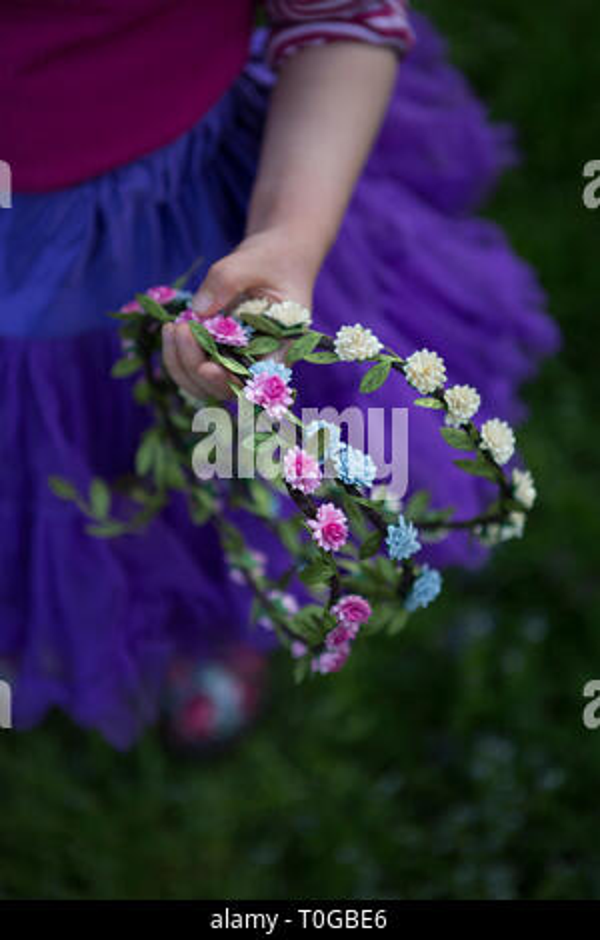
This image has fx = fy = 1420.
Length of the flower garland at (327, 507) (longest side)? Report lengths in m. Answer in JSON.
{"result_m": 0.200}
